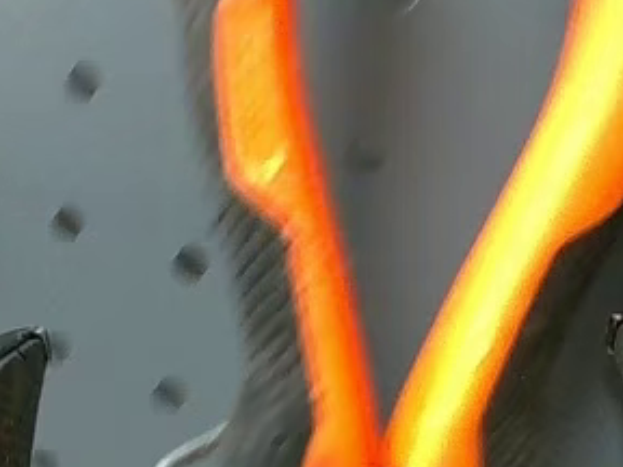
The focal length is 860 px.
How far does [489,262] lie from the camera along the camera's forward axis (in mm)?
96

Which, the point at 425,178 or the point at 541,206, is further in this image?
the point at 425,178

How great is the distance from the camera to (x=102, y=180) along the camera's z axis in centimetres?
13.8

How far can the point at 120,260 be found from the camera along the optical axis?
0.14 meters

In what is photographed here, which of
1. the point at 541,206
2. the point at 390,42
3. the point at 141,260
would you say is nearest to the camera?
the point at 541,206

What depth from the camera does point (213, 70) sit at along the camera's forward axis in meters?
0.09

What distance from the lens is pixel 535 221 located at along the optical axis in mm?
93

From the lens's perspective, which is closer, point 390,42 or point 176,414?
point 390,42

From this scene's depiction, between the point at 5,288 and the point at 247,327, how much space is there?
68 mm

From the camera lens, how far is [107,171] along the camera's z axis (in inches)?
5.40

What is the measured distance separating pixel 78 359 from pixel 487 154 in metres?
0.08

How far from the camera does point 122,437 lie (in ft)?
0.48

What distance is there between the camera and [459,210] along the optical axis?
117 mm

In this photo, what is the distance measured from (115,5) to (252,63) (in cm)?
4.8

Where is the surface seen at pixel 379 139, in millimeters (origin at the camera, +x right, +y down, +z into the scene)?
(9, -13, 119)

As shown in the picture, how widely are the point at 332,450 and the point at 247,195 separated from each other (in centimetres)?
3.1

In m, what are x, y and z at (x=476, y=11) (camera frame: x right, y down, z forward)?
(0.021, -0.028, 0.113)

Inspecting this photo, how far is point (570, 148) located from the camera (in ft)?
0.30

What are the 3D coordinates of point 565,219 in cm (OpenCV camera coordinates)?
(2.7, -0.1, 9.3)

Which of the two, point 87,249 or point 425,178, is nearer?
point 425,178

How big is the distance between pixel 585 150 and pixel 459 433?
33 millimetres

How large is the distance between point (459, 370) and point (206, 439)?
5.8cm

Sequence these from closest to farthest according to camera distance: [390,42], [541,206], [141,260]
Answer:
[541,206] → [390,42] → [141,260]
